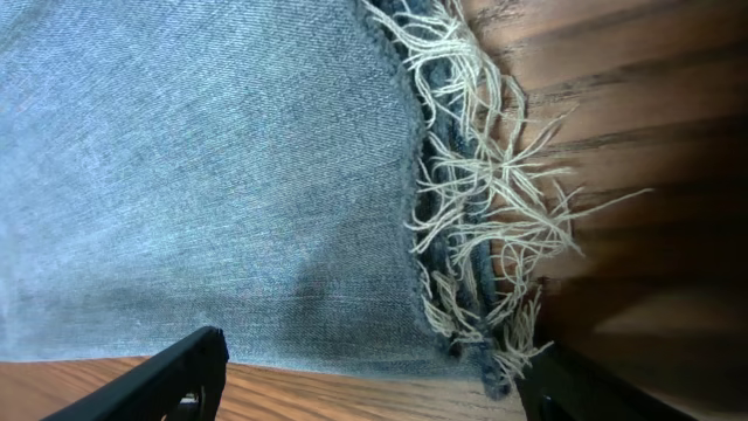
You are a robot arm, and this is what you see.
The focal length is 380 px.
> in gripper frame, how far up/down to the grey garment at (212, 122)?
Up by 4.7 cm
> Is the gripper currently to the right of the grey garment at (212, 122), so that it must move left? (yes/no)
Yes
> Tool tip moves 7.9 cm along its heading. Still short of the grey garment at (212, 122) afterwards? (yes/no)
No
